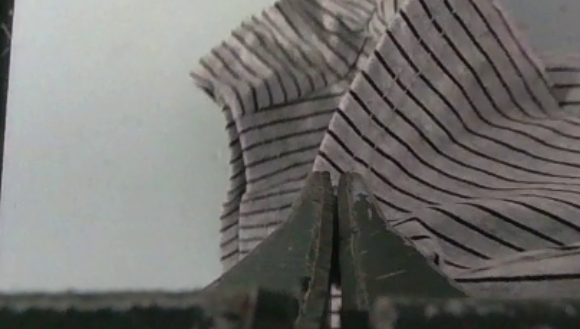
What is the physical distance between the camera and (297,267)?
0.090m

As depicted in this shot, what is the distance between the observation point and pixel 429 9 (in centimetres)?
19.7

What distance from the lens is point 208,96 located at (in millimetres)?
260

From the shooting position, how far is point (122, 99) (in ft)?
0.876

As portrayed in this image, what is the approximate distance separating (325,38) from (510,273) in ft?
0.360

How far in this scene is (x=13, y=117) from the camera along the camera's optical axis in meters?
0.275

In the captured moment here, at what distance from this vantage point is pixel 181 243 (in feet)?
0.846

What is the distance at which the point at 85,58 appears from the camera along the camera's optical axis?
27.1 cm

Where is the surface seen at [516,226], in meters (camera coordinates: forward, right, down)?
(0.204, 0.076, 0.021)

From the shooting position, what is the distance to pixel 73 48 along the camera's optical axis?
27.2 centimetres

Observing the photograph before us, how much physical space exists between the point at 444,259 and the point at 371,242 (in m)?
0.118

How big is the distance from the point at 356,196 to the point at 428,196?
9.5 centimetres

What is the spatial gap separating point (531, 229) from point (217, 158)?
4.95 inches

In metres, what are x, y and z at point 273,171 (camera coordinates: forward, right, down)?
(0.237, -0.006, 0.002)

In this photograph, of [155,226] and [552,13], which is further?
[155,226]

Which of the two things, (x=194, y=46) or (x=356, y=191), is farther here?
(x=194, y=46)

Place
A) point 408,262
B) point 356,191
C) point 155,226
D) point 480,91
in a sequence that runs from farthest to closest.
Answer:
point 155,226 > point 480,91 > point 356,191 > point 408,262

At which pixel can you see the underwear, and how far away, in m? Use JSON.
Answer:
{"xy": [530, 127], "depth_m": 0.217}
